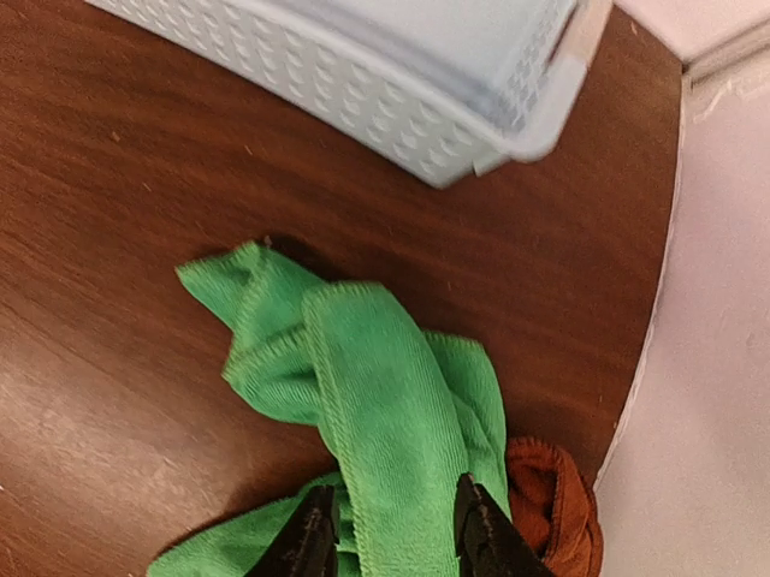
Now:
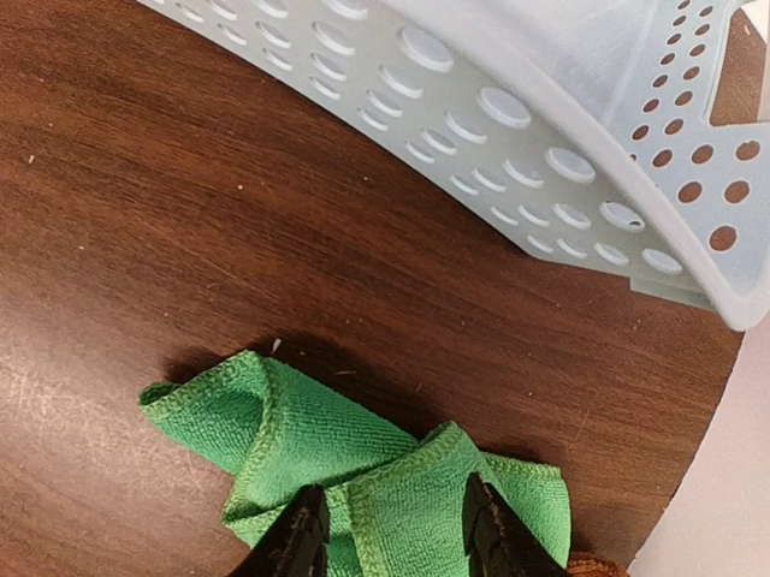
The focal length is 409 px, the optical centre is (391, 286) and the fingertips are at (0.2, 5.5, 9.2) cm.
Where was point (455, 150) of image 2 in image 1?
[360, 110]
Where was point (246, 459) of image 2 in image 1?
[241, 302]
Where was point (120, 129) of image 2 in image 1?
[176, 119]
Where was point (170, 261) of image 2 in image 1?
[203, 193]
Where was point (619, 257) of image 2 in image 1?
[454, 150]
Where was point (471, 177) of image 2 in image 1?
[373, 126]
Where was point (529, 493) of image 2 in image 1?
[457, 362]
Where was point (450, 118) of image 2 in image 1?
[350, 90]
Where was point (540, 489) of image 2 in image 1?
[466, 359]
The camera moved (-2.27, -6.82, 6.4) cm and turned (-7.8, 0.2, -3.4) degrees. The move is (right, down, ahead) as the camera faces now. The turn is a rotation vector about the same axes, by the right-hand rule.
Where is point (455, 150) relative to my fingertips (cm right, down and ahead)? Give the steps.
Same point in image 1: (360, 110)
Lens distortion: too large to triangulate
Depth by eye: about 8.7 cm
Right of the camera = (x - centre x) * depth / focal length = (455 - 391) * 8.7 / 409 = 1.4 cm
Down from the camera = (y - centre y) * depth / focal length = (150 - 286) * 8.7 / 409 = -2.9 cm
Offset = (right, down, depth) - fingertips = (1.4, -2.9, 8.7) - (0.2, 5.5, 9.2) = (1.2, -8.4, -0.5) cm
Is that point where the fingertips would close? no
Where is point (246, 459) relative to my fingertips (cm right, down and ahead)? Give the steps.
Same point in image 1: (241, 302)
Lens distortion: too large to triangulate
Depth by eye: about 10.5 cm
Right of the camera: about -4.2 cm
Down from the camera: about 5.0 cm
Offset = (right, down, depth) - fingertips = (-4.2, 5.0, 10.5) - (0.2, 5.5, 9.2) = (-4.4, -0.5, 1.3) cm
Is that point where the fingertips would close? maybe
